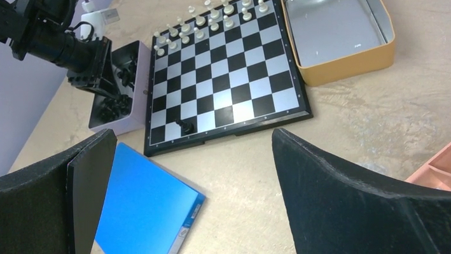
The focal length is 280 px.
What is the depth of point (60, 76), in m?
0.79
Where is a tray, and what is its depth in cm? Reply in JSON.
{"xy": [339, 26], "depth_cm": 41.5}
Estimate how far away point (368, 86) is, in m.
0.36
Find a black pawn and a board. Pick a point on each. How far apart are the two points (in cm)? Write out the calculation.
Black pawn: at (187, 128), depth ≈ 45.3 cm
Board: at (227, 86), depth ≈ 45.3 cm
Difference across the image ≈ 9.3 cm
Depth difference = 45.3 − 45.3 = 0.0 cm
Straight-line distance = √(difference across the image² + depth difference²) = √(9.3² + 0.0²) = 9.3 cm
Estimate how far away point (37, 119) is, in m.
0.76
